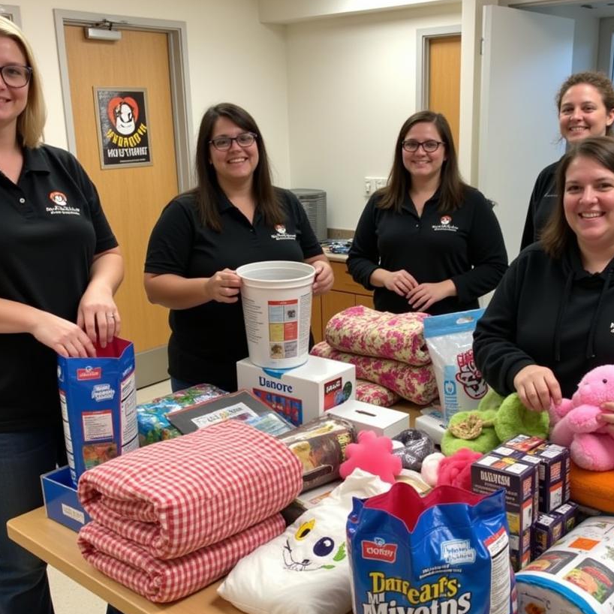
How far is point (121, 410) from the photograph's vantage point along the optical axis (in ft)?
4.75

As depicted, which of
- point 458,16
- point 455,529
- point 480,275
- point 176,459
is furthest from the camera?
point 458,16

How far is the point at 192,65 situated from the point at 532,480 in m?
3.93

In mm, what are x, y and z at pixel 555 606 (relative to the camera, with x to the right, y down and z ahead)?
(341, 411, 981)

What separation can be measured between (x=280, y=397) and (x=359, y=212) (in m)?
3.32

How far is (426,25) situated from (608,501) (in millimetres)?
3701

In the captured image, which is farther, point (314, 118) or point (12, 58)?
point (314, 118)

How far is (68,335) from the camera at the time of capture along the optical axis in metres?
1.45

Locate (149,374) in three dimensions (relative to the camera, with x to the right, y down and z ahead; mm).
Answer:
(-989, 428, 4587)

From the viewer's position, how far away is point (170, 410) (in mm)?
1702

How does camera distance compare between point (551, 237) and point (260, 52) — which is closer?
point (551, 237)

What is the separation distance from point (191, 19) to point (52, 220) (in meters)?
3.19

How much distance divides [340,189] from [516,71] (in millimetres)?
1535

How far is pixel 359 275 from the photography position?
2.52m

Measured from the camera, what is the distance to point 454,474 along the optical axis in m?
1.26

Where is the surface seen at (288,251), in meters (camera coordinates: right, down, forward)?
(-0.05, -0.16, 2.11)

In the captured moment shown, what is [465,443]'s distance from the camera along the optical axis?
4.77 ft

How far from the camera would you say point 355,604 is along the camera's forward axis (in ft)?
3.03

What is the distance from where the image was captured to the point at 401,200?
248cm

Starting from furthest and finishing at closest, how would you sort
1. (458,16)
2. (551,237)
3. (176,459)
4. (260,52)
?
(260,52)
(458,16)
(551,237)
(176,459)

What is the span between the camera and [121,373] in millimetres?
1429

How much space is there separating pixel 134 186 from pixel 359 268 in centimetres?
233
